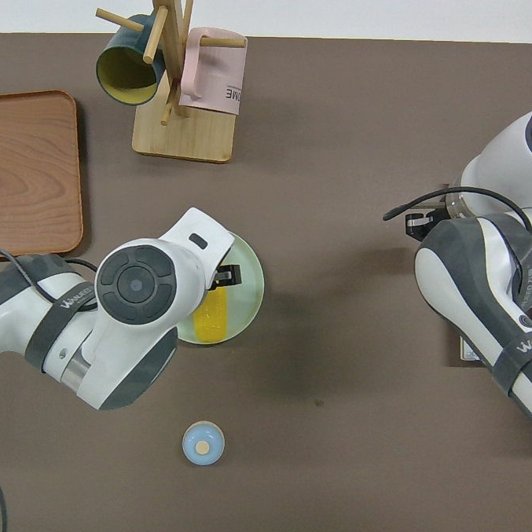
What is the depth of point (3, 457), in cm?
81.9
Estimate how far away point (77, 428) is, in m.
0.84
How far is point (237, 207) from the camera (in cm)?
86.4
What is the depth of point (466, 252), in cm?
48.6
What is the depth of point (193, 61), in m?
0.66
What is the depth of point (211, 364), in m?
0.84
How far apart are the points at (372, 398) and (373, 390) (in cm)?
1.4
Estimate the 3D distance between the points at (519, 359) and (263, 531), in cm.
52.9
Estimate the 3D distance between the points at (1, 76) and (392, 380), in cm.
79.6
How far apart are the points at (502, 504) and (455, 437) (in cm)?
12.1
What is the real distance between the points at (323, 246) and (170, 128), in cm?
31.1
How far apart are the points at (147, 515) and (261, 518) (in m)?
0.17
